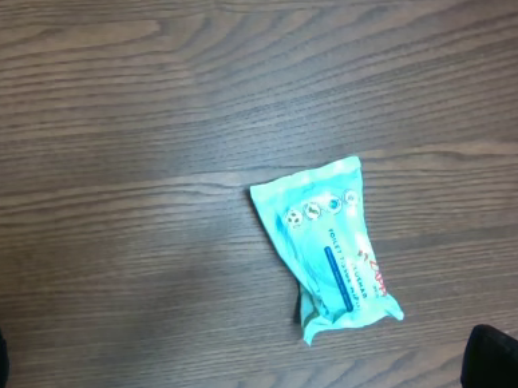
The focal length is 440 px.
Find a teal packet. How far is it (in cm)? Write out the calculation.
Position in the image: (308, 202)
Endpoints: (303, 171), (348, 327)
Size in the image = √((348 − 303)² + (327 − 171)²) = 162 px
Physical size ≈ 12.0 cm
Distance from the camera = focal length × physical size / size in the image = 440 × 12.0 / 162 = 32.6 cm
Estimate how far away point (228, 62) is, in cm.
34.0
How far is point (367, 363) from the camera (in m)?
0.348
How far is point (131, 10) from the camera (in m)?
0.332
